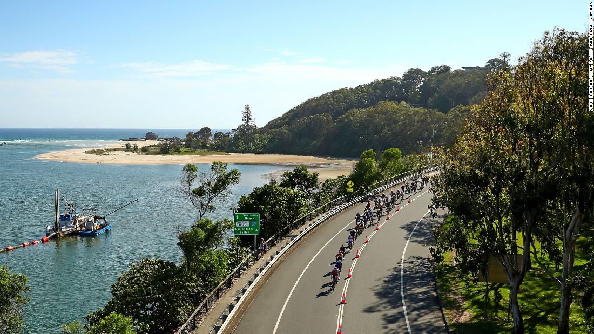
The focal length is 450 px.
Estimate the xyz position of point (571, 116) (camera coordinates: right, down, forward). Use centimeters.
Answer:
(1005, -186, 1659)

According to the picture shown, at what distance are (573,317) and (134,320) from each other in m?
21.0

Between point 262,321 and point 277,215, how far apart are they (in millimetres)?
14856

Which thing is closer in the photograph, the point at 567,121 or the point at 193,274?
the point at 567,121

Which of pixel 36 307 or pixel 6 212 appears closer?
pixel 36 307

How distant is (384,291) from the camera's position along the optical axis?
24.4m

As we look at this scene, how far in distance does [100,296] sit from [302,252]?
1423 cm

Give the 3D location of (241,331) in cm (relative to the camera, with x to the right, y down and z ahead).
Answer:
(-244, 718, 1983)

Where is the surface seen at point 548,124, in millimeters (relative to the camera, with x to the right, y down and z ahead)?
(9419, -1598, 16984)

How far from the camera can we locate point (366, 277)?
2658 centimetres

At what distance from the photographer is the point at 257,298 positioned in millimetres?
23469

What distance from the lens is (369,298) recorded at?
23.4 meters

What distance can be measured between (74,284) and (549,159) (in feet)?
106

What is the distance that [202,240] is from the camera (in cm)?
2591

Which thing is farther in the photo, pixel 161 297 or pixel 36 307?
pixel 36 307

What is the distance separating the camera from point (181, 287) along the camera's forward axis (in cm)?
2411

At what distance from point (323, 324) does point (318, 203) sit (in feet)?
87.2

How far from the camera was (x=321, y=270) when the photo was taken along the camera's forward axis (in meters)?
27.7

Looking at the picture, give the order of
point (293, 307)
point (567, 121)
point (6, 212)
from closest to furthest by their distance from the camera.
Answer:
point (567, 121)
point (293, 307)
point (6, 212)

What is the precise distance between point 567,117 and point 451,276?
1322cm

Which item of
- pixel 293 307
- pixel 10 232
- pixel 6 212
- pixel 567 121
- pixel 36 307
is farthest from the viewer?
pixel 6 212

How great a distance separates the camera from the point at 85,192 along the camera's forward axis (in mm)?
76188

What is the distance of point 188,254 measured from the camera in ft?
85.3
